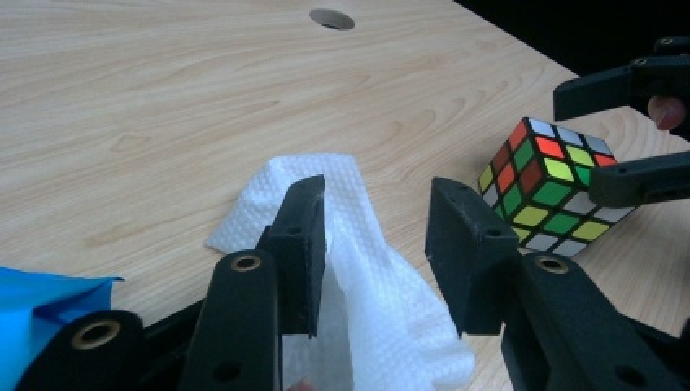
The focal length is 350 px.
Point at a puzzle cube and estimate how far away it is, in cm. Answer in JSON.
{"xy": [536, 175], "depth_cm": 18.7}
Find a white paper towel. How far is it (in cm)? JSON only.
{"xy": [386, 346], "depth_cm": 14.1}
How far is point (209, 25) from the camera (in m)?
0.31
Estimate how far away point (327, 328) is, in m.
0.14
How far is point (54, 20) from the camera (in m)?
0.26
